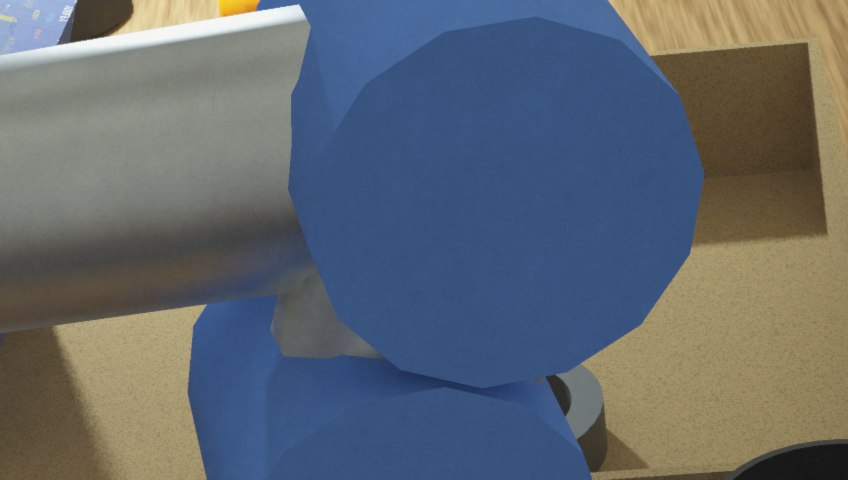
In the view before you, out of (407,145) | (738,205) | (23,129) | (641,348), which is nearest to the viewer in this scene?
(407,145)

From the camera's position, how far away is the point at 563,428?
703 millimetres

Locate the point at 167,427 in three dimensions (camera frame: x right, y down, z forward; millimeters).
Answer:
(-117, 86, 1138)

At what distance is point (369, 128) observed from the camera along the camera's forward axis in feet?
2.11

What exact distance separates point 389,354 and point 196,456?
0.45 meters

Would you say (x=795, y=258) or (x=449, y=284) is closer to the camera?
(x=449, y=284)

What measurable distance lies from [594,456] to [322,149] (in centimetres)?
44.3

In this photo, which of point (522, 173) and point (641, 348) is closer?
point (522, 173)

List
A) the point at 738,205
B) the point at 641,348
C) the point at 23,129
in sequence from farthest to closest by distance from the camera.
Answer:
1. the point at 738,205
2. the point at 641,348
3. the point at 23,129

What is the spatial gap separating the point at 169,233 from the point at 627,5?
2.867 feet

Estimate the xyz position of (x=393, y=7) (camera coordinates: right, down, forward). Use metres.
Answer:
(-0.008, -0.062, 0.664)

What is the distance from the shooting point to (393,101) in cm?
64.1

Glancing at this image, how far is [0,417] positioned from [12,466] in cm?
4.7

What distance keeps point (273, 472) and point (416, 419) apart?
4.2 centimetres

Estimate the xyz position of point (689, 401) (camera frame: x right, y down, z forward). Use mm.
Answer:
(118, 72, 1107)

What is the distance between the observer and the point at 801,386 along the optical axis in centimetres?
110.8

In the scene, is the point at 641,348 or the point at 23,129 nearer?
the point at 23,129

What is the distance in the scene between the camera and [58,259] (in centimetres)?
70.7

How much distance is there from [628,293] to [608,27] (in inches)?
2.96

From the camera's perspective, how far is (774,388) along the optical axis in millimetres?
1109

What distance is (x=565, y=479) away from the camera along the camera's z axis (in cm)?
70.1

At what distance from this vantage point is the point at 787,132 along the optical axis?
1290 mm

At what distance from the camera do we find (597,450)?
106.1 centimetres
